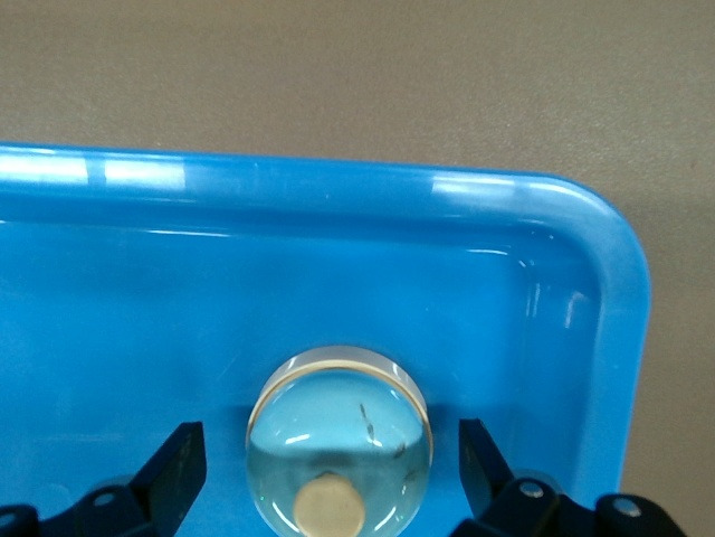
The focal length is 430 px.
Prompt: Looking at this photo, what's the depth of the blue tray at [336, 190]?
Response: 4.5 in

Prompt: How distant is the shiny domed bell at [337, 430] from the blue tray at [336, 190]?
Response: 2.6 in

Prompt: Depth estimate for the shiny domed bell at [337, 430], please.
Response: 4.8 in

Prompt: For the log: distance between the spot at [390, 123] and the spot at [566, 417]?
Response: 4.3 in

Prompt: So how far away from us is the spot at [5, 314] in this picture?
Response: 6.0 in

